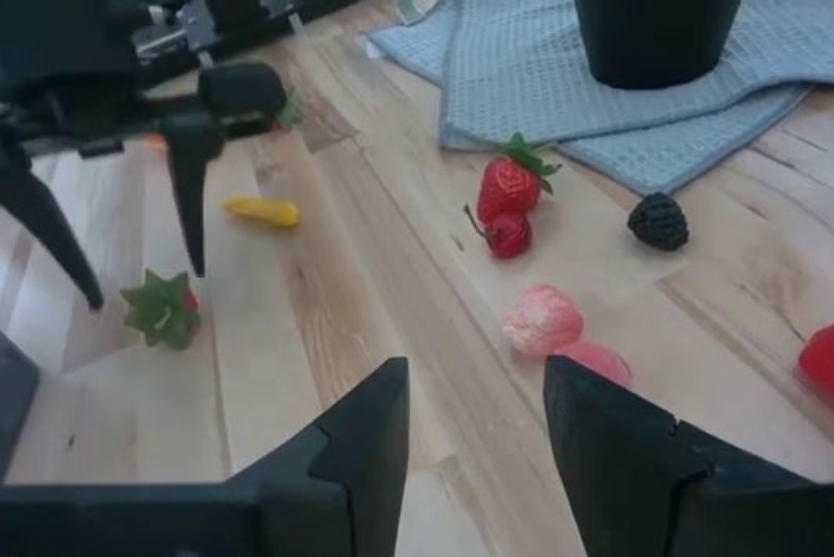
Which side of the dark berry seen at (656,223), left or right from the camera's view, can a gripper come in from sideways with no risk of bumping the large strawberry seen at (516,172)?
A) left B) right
B) right
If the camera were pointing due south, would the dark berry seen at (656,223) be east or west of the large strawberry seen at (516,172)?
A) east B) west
B) west
